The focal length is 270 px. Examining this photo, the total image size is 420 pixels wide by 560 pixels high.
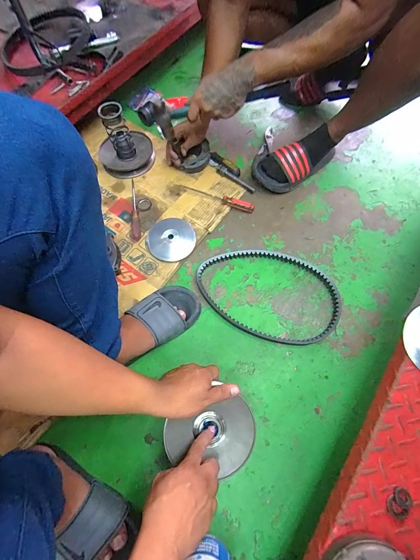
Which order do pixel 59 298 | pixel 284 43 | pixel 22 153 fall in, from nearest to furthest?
1. pixel 22 153
2. pixel 59 298
3. pixel 284 43

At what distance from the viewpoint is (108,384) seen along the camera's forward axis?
0.335 m

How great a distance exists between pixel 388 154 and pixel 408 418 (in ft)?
2.322

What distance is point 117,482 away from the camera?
1.637 feet

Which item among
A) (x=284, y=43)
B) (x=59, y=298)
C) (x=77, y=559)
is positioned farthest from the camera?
(x=284, y=43)

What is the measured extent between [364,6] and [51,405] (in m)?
0.720

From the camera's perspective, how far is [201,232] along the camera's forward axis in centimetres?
68.8

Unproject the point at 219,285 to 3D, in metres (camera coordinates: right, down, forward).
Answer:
(0.023, 0.013, 0.646)

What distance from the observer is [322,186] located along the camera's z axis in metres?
0.741

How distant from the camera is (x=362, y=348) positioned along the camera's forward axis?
583 millimetres

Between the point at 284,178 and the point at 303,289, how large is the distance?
1.006ft

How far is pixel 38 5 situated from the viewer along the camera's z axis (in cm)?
94.7

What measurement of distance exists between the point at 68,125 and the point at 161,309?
0.374m

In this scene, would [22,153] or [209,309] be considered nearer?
[22,153]

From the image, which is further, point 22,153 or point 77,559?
point 77,559

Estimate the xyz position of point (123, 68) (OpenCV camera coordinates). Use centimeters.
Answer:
(-24.0, -58.6, 73.8)

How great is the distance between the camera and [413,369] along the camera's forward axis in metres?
0.431

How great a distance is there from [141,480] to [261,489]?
223 mm

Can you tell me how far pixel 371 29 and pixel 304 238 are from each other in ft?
1.305

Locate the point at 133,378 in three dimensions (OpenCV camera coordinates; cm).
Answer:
(-10.5, 13.7, 37.0)

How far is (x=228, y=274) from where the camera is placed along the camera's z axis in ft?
2.160

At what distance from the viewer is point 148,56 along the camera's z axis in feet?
2.547
